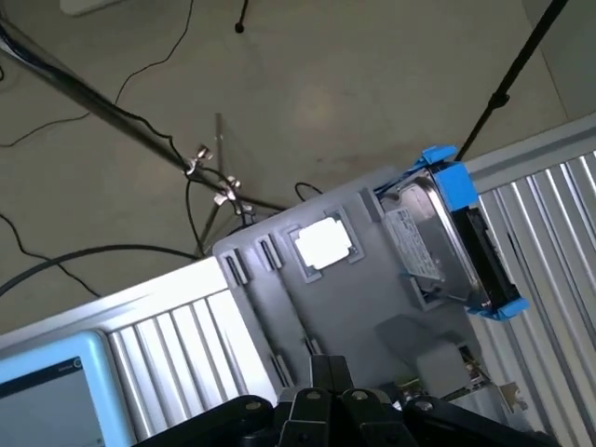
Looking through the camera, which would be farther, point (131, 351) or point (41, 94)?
point (41, 94)

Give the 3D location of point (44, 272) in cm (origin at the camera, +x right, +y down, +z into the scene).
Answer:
(-85.0, 15.0, 121.8)

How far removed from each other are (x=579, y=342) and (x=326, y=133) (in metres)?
1.004

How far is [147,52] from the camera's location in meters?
1.273

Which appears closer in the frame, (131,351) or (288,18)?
(131,351)

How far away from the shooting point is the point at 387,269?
1.227 feet

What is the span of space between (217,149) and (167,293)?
940 mm

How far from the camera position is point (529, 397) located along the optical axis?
0.372m

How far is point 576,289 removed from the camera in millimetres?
382

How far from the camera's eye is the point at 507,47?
1.286 meters

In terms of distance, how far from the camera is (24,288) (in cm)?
121.3

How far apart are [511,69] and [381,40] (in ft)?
2.152

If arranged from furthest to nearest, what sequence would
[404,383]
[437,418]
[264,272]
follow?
[264,272]
[404,383]
[437,418]

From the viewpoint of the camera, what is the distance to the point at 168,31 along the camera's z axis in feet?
4.200

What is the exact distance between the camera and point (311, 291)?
0.372 metres

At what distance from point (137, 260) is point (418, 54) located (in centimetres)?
120.4

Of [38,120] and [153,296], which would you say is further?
[38,120]

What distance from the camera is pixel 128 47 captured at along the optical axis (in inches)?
50.14

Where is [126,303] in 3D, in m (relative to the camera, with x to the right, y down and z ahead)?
(-0.176, 0.078, 0.375)

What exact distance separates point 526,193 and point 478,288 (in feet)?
0.715

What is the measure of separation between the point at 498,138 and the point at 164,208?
3.815 feet

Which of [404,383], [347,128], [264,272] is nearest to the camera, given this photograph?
[404,383]

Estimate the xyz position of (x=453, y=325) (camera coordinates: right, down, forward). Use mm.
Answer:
(159, 100, 372)
